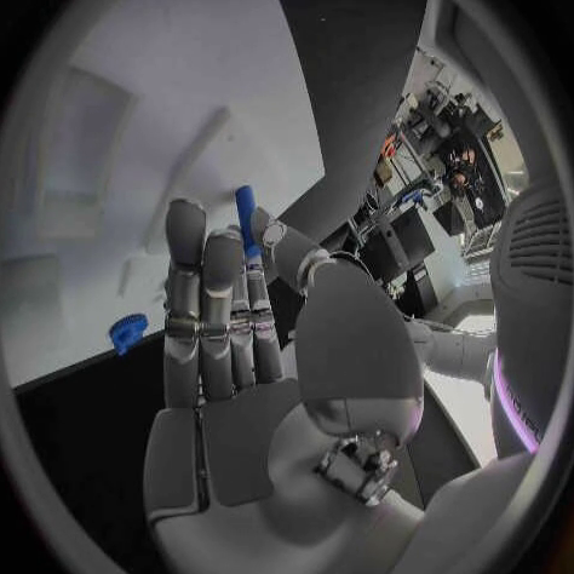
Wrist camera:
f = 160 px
(1) Need depth of the blue pin at (x=246, y=219) from the camera.
Solution: 118 millimeters
(2) In the actual world, the blue pin at (x=246, y=219) is how far from the spot at (x=214, y=211)?
Solution: 36 millimeters
(3) Tell which is farther away: the spot at (x=162, y=239) or the spot at (x=260, y=182).
Solution: the spot at (x=260, y=182)
